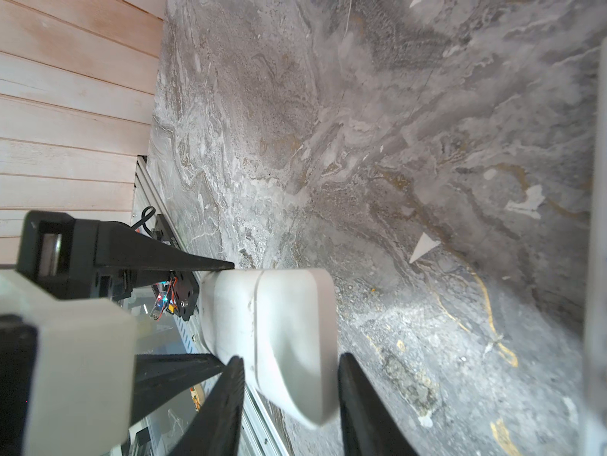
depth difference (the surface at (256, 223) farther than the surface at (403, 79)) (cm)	11
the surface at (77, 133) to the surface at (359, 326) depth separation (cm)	32
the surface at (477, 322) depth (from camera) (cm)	13
